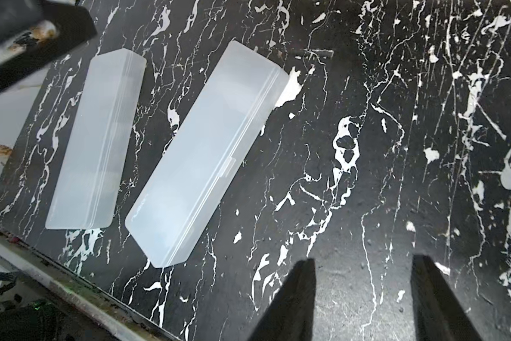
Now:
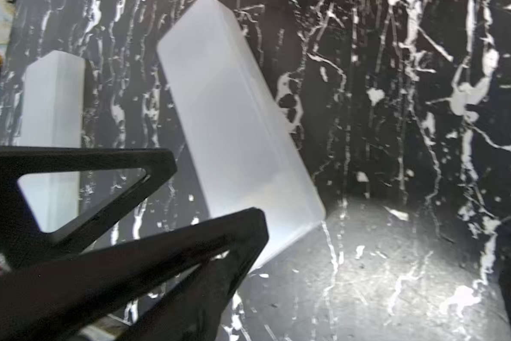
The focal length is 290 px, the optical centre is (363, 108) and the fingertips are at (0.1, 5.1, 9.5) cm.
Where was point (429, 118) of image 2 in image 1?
[479, 186]
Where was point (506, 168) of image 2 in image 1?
out of view
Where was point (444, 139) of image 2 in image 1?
[492, 207]
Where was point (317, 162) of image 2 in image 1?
[368, 204]
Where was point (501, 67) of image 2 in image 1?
out of view
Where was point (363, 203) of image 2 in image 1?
[409, 251]
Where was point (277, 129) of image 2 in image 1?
[331, 167]
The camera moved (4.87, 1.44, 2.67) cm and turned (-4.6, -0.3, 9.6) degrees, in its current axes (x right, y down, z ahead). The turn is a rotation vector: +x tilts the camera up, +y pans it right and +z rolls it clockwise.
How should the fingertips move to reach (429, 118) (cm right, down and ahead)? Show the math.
Same point in image 1: (479, 186)
Lens distortion: small
With the camera's turn undone = (479, 186) rotated by (4.6, 0.3, -9.6) degrees = (488, 142)
Shift in x = 488 - 429 = 59 px
Pixels from centre = 488 - 363 = 125 px
Depth = (focal length * move right - pixels from centre * move ahead) / shift = (290 * 4.87 - 125 * 2.67) / 59 = (1412.3 - 333.75) / 59 = 1078.55 / 59 = 18.3 cm
Right of the camera = (x - centre x) * depth / focal length = (429 - 363) * 18.3 / 290 = 4.2 cm
Down from the camera = (y - centre y) * depth / focal length = (118 - 108) * 18.3 / 290 = 0.6 cm
Offset = (right, down, depth) - fingertips = (4.2, 0.6, 18.3) - (0.1, 5.1, 9.5) = (4.1, -4.5, 8.8) cm
Would the fingertips close on that exact spot? no
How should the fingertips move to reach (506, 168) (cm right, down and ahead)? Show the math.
Same point in image 1: out of view, so can't triangulate
Depth by eye: about 16.1 cm
Right of the camera: about 8.0 cm
Down from the camera: about 3.1 cm
Offset = (right, down, depth) - fingertips = (8.0, 3.1, 16.1) - (0.1, 5.1, 9.5) = (7.9, -2.0, 6.6) cm
Would the fingertips close on that exact spot? no
